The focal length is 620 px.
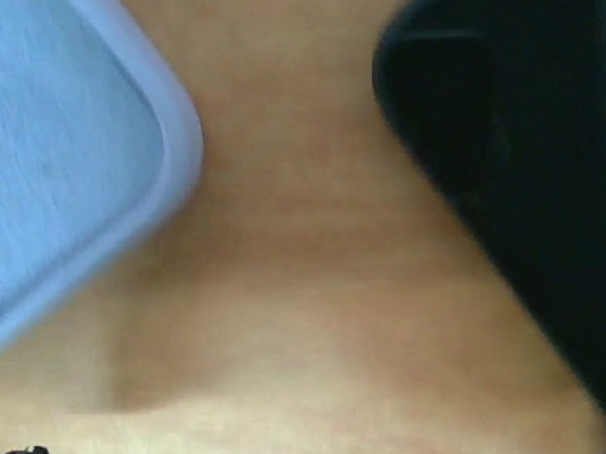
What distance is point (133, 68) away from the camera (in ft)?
0.28

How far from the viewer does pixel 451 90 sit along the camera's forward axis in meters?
0.09

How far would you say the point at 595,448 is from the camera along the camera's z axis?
10.1 centimetres

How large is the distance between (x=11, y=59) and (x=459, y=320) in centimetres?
8.0

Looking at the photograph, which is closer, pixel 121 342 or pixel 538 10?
pixel 538 10

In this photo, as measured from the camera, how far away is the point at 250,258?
101 mm

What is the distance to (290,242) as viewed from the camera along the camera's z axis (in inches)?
3.93

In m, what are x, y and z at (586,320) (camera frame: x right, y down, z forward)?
(0.043, 0.014, 0.092)

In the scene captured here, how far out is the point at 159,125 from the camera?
0.10 meters

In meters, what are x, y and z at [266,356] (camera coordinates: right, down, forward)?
(-0.006, 0.022, 0.104)

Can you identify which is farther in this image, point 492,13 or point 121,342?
point 121,342

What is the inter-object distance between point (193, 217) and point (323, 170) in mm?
22

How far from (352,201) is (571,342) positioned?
40 millimetres

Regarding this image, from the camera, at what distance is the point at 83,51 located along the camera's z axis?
0.312 feet

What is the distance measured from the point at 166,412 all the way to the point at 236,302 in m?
0.02

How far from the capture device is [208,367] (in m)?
0.11

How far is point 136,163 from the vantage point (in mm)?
97

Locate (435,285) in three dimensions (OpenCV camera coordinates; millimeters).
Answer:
(21, 9, 98)

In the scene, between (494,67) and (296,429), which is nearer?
(494,67)

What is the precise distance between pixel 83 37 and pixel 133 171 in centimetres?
2.1

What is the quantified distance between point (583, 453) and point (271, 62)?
0.08 m
